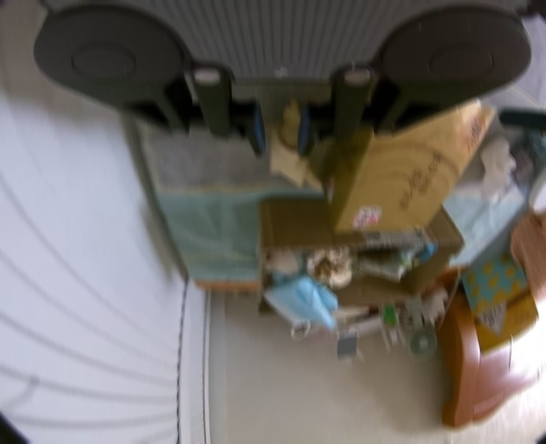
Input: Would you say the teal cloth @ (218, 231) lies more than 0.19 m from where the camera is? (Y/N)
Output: Y
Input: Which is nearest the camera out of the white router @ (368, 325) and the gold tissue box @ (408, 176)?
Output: gold tissue box
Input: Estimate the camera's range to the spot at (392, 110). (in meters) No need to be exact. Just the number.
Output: 0.07
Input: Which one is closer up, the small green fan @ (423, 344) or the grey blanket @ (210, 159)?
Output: grey blanket
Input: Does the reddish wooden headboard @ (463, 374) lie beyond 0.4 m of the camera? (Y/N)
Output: Y
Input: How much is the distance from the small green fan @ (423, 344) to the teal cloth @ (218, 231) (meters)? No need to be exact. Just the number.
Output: 0.73
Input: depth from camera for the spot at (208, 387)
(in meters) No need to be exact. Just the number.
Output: 0.65
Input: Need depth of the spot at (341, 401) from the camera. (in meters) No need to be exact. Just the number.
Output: 0.68
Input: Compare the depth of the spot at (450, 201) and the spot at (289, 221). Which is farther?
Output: spot at (450, 201)
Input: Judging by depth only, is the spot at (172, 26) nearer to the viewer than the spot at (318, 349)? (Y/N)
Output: Y
